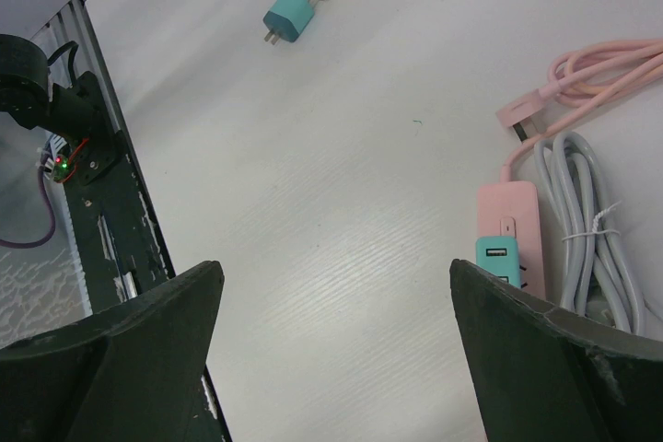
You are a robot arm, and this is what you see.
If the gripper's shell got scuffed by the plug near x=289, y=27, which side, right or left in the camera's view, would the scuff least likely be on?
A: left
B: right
B
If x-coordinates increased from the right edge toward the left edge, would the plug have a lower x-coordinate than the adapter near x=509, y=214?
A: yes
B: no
B
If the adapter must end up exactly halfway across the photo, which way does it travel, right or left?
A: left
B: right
A
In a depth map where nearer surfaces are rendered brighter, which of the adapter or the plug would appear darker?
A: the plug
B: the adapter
A
